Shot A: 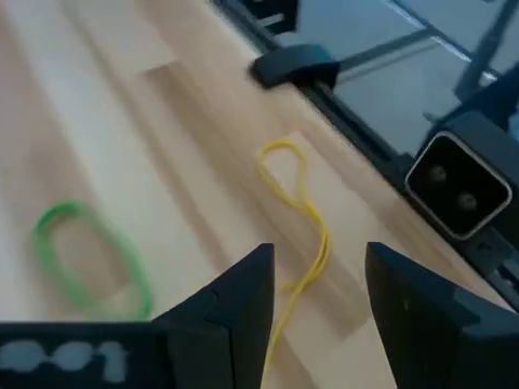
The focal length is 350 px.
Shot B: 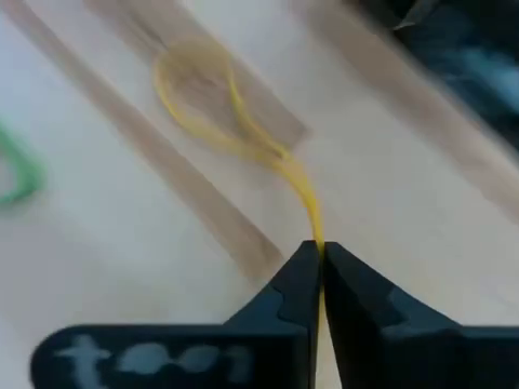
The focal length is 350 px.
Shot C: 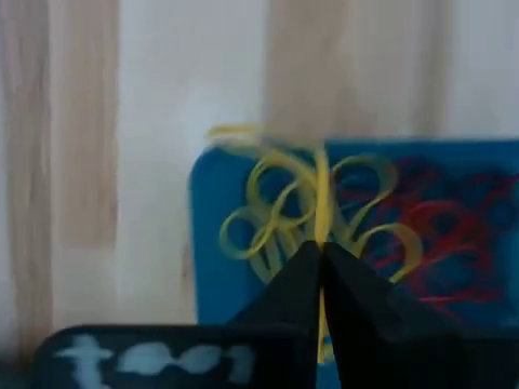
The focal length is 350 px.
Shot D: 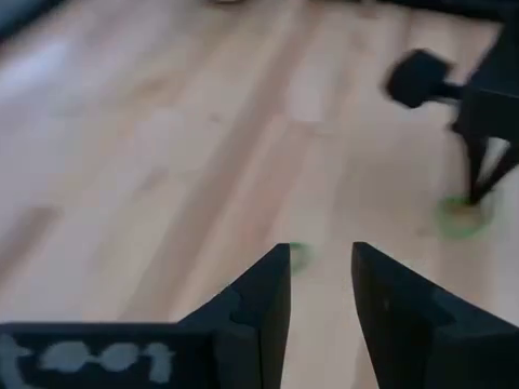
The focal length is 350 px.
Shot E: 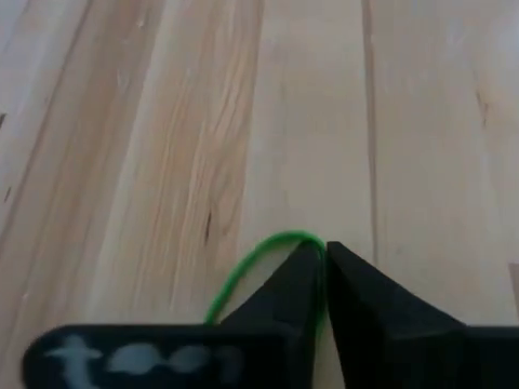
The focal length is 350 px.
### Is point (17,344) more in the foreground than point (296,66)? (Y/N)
Y

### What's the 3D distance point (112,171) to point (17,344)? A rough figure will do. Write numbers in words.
Five centimetres

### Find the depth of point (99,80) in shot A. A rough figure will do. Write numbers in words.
Twenty-five centimetres

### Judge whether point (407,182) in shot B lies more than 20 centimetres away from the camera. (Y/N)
N

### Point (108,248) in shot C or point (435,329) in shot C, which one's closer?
Point (435,329) in shot C

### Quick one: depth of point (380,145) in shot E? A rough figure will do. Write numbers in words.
Eleven centimetres

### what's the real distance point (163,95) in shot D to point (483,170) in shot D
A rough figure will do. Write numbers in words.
Thirty-four centimetres

